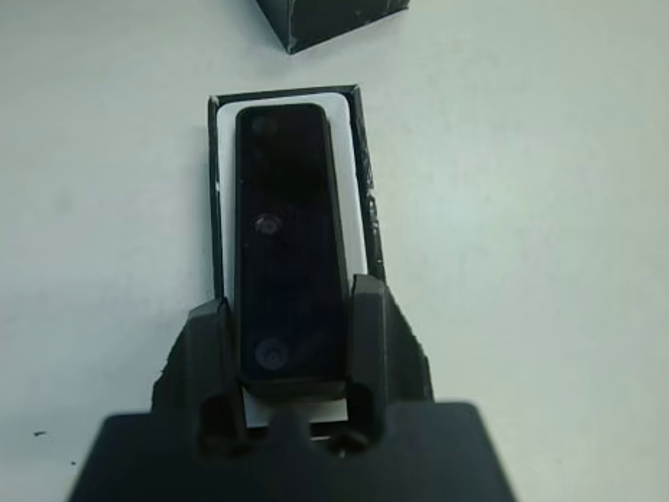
distance from camera to the box @ 216,159? Give it in m. Answer: 0.131 m
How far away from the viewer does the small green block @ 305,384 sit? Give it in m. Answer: I can't spot any small green block.
Estimate the real-world distance between the surface at 139,326 and the surface at 439,362. Give it in m. Answer: 0.099 m
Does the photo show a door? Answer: no
